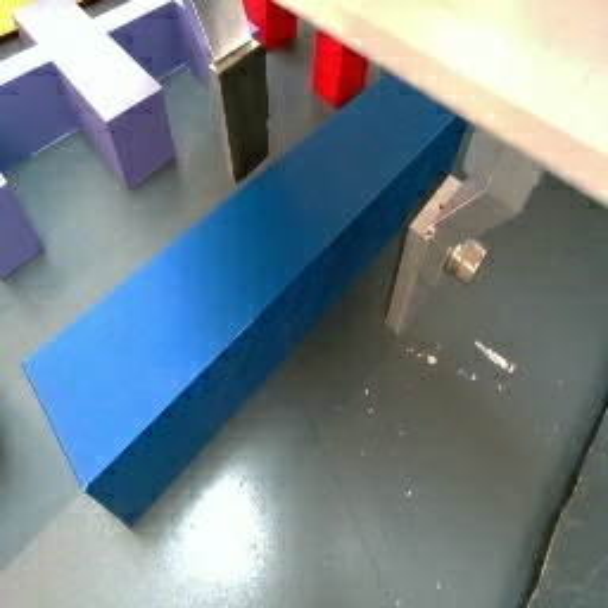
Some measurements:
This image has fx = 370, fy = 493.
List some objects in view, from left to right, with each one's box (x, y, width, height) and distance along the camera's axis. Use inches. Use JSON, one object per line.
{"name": "purple block", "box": [0, 48, 78, 123], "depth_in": 7.4}
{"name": "purple block", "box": [14, 0, 159, 188], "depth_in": 6.6}
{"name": "blue rectangular block", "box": [24, 78, 439, 447], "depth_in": 4.1}
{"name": "purple block", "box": [97, 2, 93, 76], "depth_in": 8.5}
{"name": "purple block", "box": [178, 2, 33, 86], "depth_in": 8.7}
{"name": "light wooden board", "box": [278, 0, 330, 207], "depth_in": 2.1}
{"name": "red block", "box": [314, 31, 54, 76], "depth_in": 8.4}

